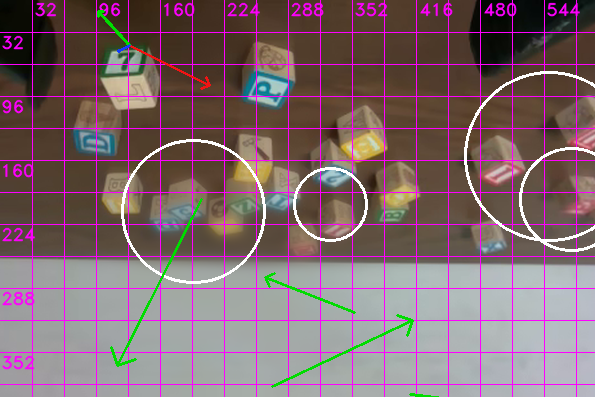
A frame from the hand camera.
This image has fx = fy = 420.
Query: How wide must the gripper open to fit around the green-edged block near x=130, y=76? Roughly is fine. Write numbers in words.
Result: Four centimetres
